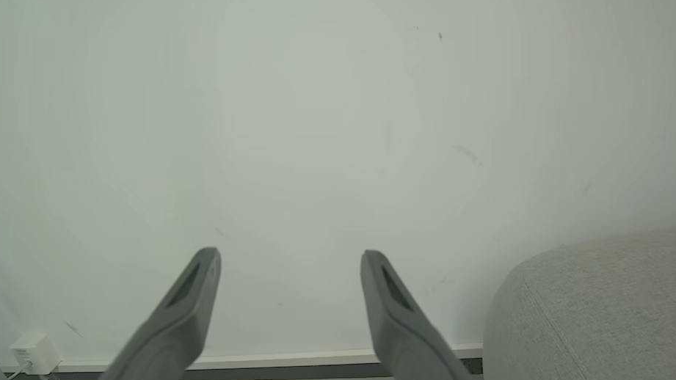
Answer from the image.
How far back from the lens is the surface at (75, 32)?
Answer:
around 21.6 inches
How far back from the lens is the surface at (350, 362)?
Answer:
around 27.8 inches
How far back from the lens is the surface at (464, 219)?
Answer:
around 23.7 inches
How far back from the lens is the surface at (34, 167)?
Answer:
around 24.8 inches
